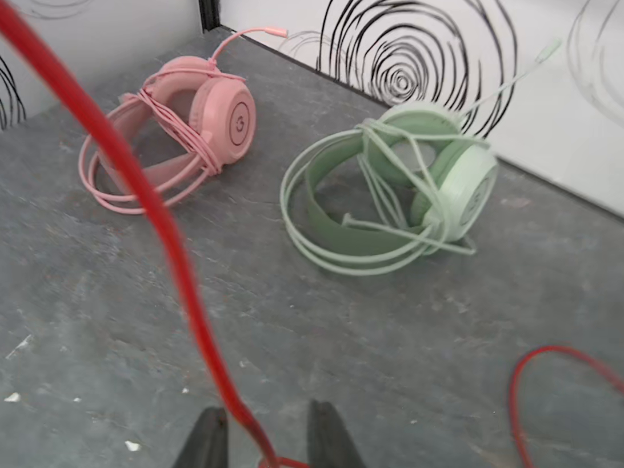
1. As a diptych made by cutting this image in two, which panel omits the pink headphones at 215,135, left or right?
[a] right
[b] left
[a]
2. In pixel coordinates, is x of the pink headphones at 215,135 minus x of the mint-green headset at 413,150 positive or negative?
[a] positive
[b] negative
[b]
